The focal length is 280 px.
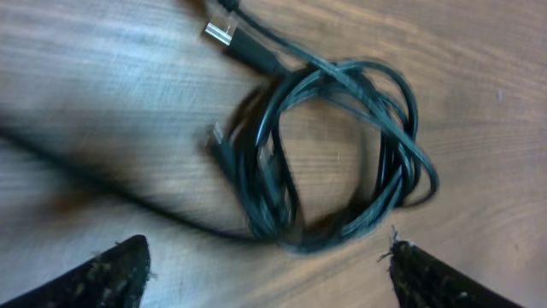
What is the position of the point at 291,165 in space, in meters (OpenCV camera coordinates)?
(0.010, 0.007, 0.168)

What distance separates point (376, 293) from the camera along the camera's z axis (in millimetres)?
217

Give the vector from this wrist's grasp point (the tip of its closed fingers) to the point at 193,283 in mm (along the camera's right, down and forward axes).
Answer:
(-41, 33, 48)

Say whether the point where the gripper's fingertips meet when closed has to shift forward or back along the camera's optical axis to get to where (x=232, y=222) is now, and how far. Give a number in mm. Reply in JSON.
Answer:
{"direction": "forward", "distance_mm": 56}

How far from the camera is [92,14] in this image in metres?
0.113

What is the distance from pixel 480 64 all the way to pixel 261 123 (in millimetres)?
252

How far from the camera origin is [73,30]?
0.111 m

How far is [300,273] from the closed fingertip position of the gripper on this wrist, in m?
0.094

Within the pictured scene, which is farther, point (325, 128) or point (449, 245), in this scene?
point (449, 245)

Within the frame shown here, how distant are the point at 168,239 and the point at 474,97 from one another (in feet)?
0.973

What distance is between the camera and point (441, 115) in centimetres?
24.1

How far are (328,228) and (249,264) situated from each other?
0.059 meters

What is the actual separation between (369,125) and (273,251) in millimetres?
109

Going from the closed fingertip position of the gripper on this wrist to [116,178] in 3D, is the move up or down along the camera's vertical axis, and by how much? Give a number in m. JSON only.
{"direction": "up", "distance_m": 0.023}

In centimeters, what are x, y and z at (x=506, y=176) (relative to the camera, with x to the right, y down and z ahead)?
(26.6, 2.5, 31.5)

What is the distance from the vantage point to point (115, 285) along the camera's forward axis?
0.076 m

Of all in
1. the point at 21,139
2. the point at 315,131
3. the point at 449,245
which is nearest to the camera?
the point at 21,139

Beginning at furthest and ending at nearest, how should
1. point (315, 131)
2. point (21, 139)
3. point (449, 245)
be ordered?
point (449, 245)
point (315, 131)
point (21, 139)

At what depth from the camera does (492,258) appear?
31.5 cm

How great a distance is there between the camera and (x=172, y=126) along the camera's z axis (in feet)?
0.434

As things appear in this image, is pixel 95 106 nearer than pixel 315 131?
Yes

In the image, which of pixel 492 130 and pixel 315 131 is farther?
pixel 492 130

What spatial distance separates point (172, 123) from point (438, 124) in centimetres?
22.1

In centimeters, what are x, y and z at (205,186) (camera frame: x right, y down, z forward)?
(-3.5, 1.6, 14.2)

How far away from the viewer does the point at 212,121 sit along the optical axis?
0.142 m

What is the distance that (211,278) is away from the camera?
148 millimetres

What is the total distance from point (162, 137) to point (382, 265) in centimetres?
18.9
